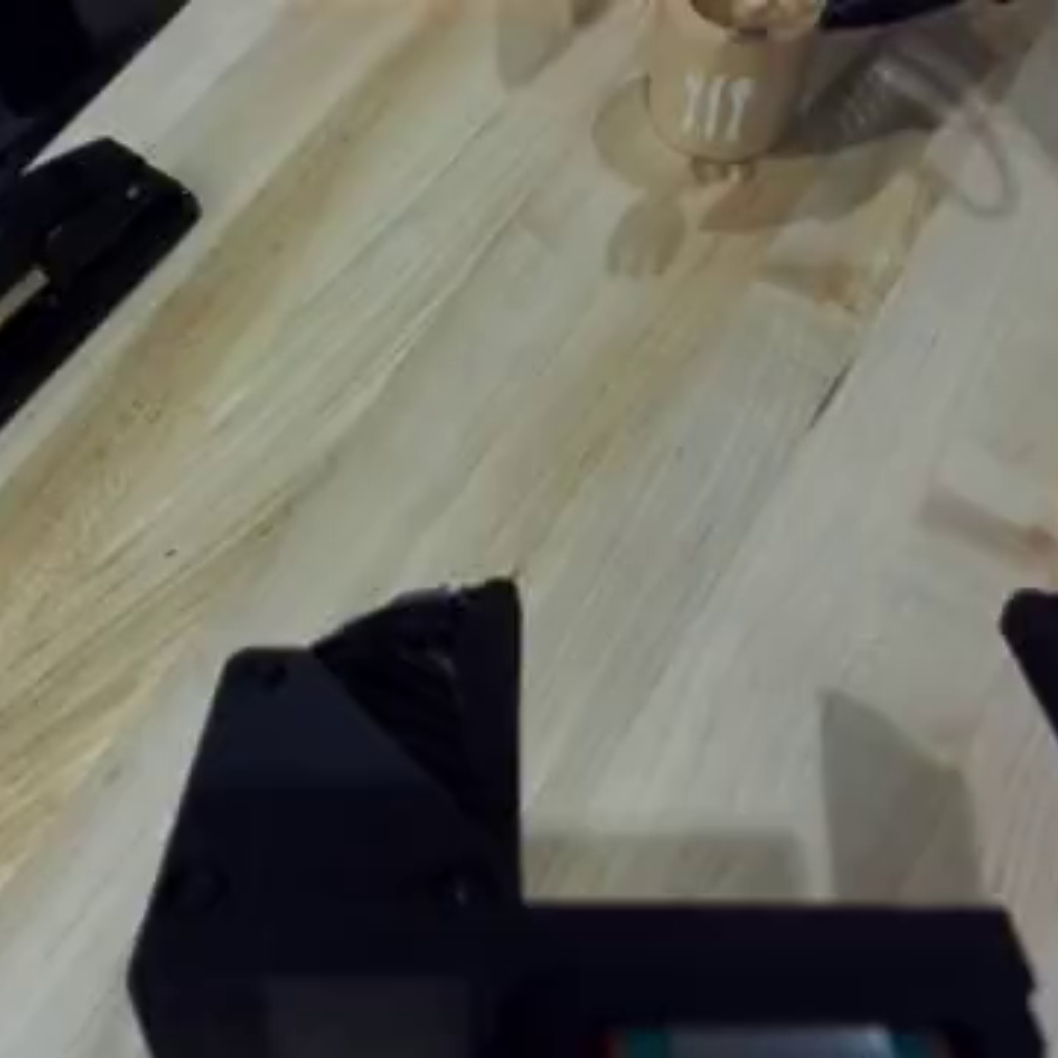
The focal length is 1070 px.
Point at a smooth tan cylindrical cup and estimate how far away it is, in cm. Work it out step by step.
Location: (724, 69)
Endpoints: (648, 62), (796, 98)
Size in pixels = √((796 - 648)² + (98 - 62)²) = 152 px
Actual size ≈ 5.6 cm
Distance = focal length × actual size / size in pixels = 1070 × 5.6 / 152 = 39.4 cm
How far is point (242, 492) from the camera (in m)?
0.370
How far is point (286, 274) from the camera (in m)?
0.404
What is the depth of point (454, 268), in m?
0.403
